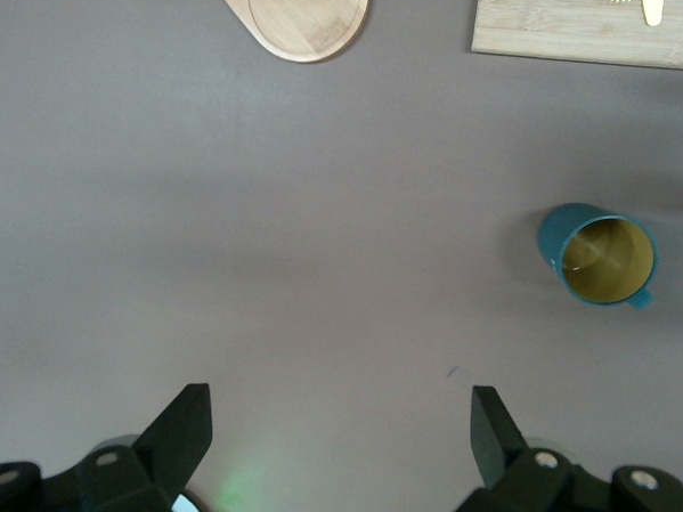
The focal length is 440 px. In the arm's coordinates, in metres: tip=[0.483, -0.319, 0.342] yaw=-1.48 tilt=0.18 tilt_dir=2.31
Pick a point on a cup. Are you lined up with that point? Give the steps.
Cup: pixel (601, 254)
Going straight down, the gripper lands at: (403, 237)
Error right in the image ≈ 0.207 m
Error up in the image ≈ -0.014 m
Image right, in the arm's axes = (cos(yaw), sin(yaw)) = (cos(-1.48), sin(-1.48)) = (0.091, -0.996)
Image up, in the arm's axes = (-sin(yaw), cos(yaw)) = (0.996, 0.091)
Move = error right · image right + error up · image up = 0.207 · (0.091, -0.996) + (-0.014) · (0.996, 0.091) = (0.005, -0.207) m
Goal = tip + move = (0.483, -0.319) + (0.005, -0.207) = (0.488, -0.526) m
Distance to move = √(0.005² + (-0.207)²) = 0.207 m
Lined up (within 0.02 m)? 0.207 ≥ 0.02, so no
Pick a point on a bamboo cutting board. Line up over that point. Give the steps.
Bamboo cutting board: pixel (553, 10)
Going straight down, the gripper lands at: (403, 237)
Error right in the image ≈ 0.146 m
Error up in the image ≈ 0.225 m
Image right, in the arm's axes = (cos(yaw), sin(yaw)) = (cos(-1.48), sin(-1.48)) = (0.091, -0.996)
Image up, in the arm's axes = (-sin(yaw), cos(yaw)) = (0.996, 0.091)
Move = error right · image right + error up · image up = 0.146 · (0.091, -0.996) + 0.225 · (0.996, 0.091) = (0.237, -0.125) m
Goal = tip + move = (0.483, -0.319) + (0.237, -0.125) = (0.720, -0.444) m
Distance to move = √(0.237² + (-0.125)²) = 0.268 m
Already lined up (within 0.02 m)? 0.268 ≥ 0.02, so no
